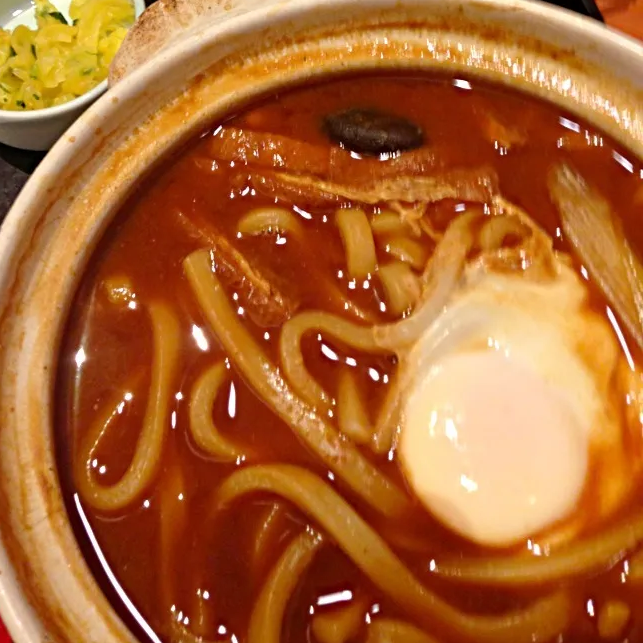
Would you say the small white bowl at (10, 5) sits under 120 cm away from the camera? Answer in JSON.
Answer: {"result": true}
